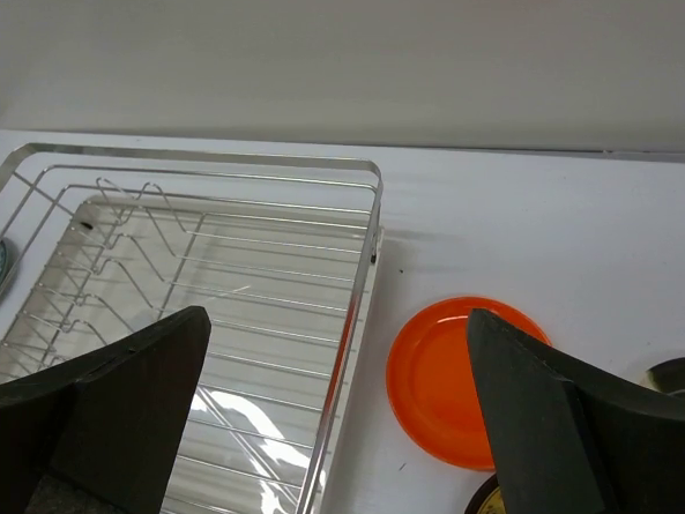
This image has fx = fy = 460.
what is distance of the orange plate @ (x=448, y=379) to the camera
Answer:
40.6 centimeters
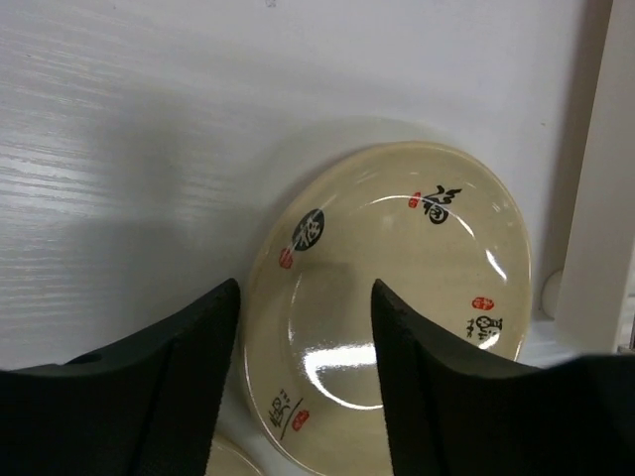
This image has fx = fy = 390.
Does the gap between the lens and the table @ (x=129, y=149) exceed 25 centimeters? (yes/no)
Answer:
No
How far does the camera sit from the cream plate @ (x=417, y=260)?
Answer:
17.8 centimeters
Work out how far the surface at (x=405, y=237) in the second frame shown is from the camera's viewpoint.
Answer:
17.4 centimeters
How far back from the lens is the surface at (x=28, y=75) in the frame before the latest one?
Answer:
60.2 centimeters
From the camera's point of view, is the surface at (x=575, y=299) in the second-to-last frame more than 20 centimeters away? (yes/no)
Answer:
Yes
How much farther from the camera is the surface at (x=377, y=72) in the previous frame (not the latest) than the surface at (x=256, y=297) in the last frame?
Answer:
33.7 centimeters
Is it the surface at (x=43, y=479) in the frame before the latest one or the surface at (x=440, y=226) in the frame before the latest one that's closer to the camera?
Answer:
The surface at (x=43, y=479) in the frame before the latest one
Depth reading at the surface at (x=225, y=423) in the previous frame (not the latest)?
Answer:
40.7 centimeters
